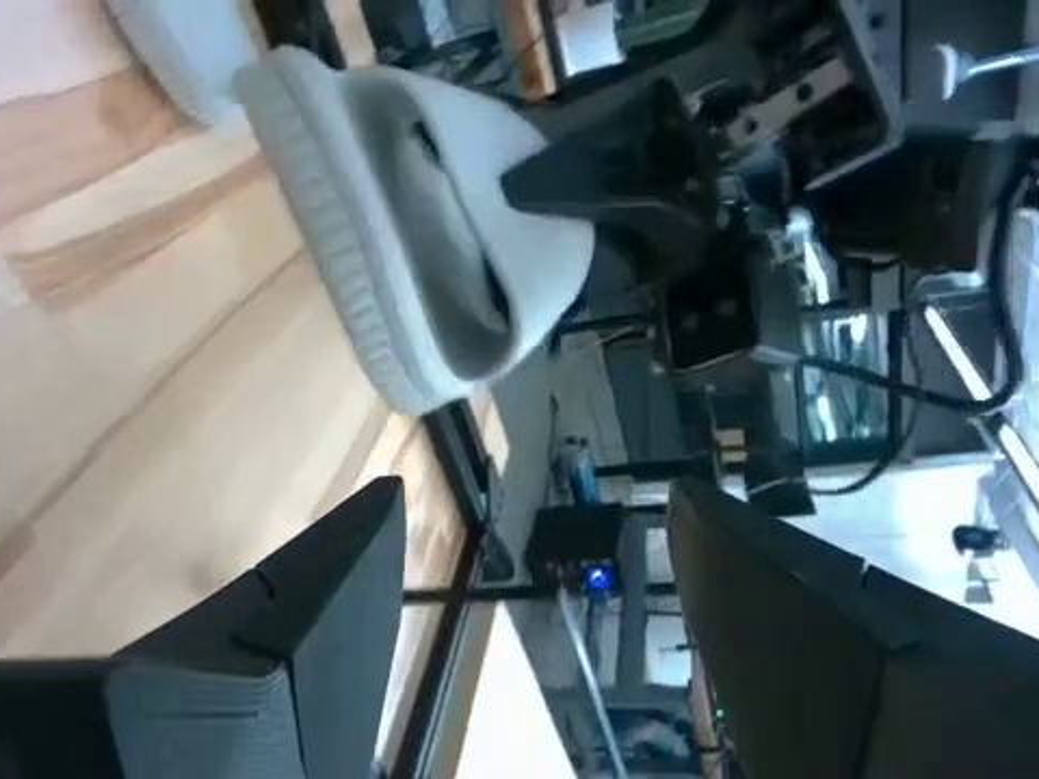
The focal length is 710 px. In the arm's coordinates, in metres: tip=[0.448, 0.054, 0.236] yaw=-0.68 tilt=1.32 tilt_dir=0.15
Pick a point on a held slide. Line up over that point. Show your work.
Held slide: pixel (403, 239)
Where the gripper would land: left of the image
Offset right in the image ≈ 0.027 m
Offset up in the image ≈ 0.080 m
Image right, in the arm's axes = (cos(yaw), sin(yaw)) = (cos(-0.68), sin(-0.68)) = (0.778, -0.629)
Image up, in the arm's axes = (-sin(yaw), cos(yaw)) = (0.629, 0.778)
Move = offset right × image right + offset up × image up = 0.027 × (0.778, -0.629) + 0.080 × (0.629, 0.778) = (0.071, 0.045) m
Goal = tip + move = (0.448, 0.054) + (0.071, 0.045) = (0.519, 0.099) m
Length of the move = √(0.071² + 0.045²) = 0.084 m
Lined up already (within 0.02 m)? 0.084 ≥ 0.02, so no
